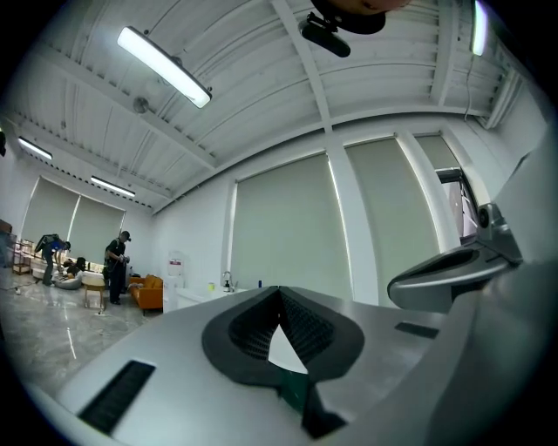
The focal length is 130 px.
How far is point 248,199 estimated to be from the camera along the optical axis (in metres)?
2.07

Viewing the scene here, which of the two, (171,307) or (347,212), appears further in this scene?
(171,307)

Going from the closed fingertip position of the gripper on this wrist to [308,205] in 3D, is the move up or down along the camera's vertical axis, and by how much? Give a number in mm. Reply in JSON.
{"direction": "up", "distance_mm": 272}

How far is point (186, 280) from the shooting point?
2026 millimetres

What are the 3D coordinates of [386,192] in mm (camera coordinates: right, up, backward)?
(1223, 336, -1206)

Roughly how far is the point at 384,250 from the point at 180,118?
2.98 meters

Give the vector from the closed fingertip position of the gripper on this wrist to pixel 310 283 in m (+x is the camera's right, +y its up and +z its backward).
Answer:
(0.351, -0.600, -1.206)

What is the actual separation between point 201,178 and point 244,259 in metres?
1.87

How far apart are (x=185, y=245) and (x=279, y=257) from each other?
2.02m

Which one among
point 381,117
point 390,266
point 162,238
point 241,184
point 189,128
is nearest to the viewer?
point 390,266

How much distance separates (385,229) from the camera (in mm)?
1133

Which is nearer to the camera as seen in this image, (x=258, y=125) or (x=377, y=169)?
(x=377, y=169)

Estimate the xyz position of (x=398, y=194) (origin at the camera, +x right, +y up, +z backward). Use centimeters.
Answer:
(133.8, 31.3, -114.2)

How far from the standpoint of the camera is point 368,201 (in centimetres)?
128.3

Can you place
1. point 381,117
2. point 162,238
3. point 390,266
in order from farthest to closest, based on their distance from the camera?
point 162,238 → point 381,117 → point 390,266

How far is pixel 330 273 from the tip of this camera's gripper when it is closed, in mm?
1357

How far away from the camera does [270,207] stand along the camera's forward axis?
1.82 metres

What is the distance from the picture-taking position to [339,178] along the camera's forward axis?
4.492 feet

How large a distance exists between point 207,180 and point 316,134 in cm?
232.8

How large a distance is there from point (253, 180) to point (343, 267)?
1.85 metres

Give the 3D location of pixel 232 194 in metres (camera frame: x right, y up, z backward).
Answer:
(-0.778, 0.489, -2.186)

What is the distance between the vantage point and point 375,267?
0.98 m

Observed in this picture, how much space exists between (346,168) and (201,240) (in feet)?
7.89

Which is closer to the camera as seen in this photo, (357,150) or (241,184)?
(357,150)

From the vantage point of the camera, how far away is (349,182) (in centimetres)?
130.5

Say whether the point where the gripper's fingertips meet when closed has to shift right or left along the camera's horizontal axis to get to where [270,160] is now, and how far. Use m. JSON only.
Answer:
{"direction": "left", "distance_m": 0.108}

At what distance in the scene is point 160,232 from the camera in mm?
3225
